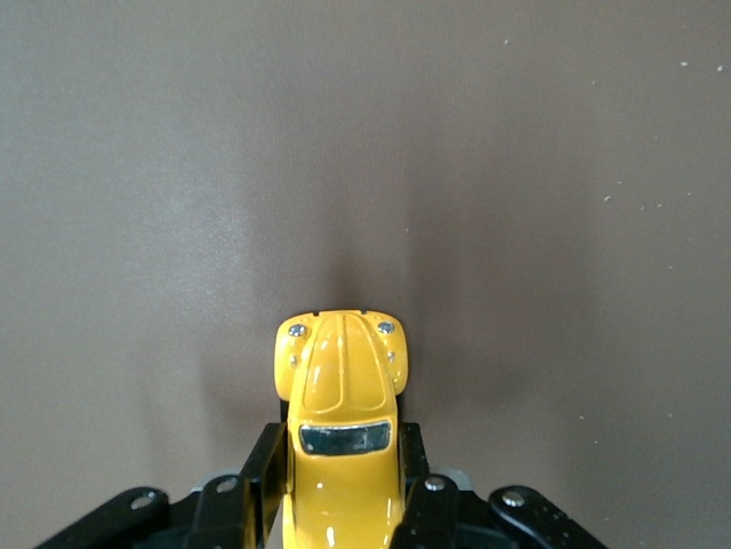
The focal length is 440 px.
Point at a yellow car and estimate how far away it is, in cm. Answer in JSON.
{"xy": [340, 360], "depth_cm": 14.7}
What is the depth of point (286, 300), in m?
0.170
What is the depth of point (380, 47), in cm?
16.5
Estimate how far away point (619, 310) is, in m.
0.182
